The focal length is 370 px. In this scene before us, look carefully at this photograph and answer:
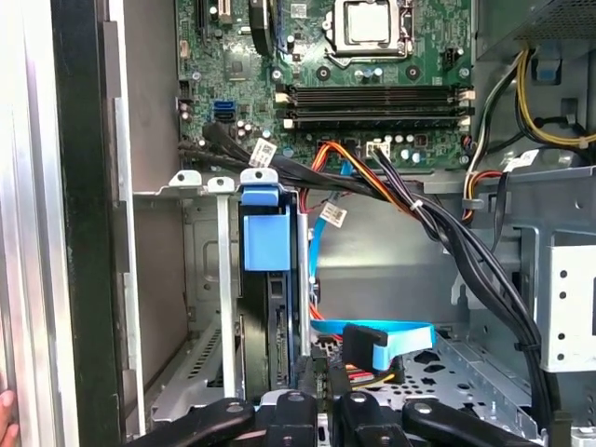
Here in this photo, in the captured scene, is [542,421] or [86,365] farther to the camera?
[542,421]

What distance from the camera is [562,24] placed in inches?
10.06

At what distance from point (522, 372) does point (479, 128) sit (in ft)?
0.65

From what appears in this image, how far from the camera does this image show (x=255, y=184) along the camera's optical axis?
174 millimetres

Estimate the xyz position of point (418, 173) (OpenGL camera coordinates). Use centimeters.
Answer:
(10.6, 4.8, -32.4)

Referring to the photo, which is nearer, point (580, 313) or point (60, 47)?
point (60, 47)

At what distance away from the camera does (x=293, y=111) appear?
0.977 ft

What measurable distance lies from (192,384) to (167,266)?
9.4cm

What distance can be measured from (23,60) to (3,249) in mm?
167

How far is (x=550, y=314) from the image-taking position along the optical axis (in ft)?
0.57

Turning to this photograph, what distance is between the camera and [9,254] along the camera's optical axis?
1.073ft

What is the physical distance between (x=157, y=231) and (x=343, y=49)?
0.677ft

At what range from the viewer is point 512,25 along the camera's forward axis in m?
0.27

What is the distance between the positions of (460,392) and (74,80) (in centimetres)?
27.3

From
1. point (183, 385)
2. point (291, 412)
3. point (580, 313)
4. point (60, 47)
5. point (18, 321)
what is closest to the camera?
point (291, 412)

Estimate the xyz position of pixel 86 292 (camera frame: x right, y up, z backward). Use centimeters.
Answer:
(-9.1, -2.8, -15.7)

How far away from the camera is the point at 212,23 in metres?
0.30

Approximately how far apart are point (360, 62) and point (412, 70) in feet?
0.14

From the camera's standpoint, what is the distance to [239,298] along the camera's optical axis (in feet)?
0.59

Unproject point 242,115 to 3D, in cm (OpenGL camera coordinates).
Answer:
(-4.6, 9.3, -30.8)

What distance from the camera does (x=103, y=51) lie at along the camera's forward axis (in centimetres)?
15.4

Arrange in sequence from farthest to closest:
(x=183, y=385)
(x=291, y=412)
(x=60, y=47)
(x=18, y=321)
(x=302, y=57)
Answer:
(x=18, y=321), (x=302, y=57), (x=183, y=385), (x=60, y=47), (x=291, y=412)

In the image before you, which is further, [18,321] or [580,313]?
[18,321]
